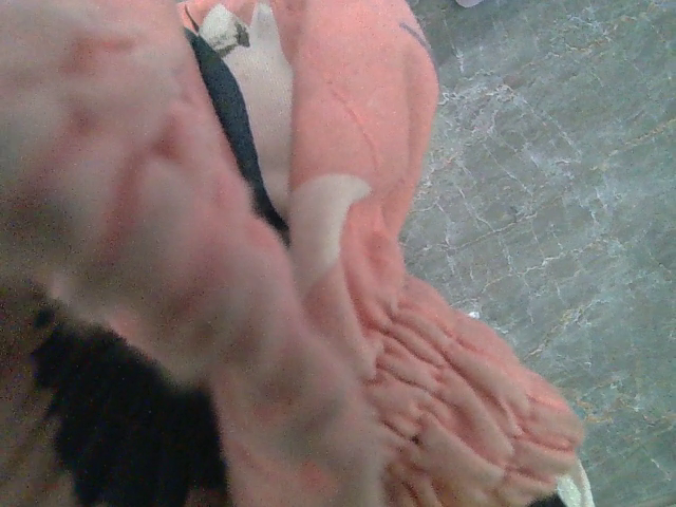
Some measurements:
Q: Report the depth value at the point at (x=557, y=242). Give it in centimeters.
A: 24.9 centimeters
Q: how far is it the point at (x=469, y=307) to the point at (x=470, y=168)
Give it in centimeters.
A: 8.6 centimeters
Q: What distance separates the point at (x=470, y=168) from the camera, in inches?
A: 9.4 inches
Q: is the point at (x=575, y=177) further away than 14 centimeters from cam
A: yes
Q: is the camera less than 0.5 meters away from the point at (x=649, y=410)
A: yes
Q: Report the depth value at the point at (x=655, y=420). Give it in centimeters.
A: 27.9 centimeters
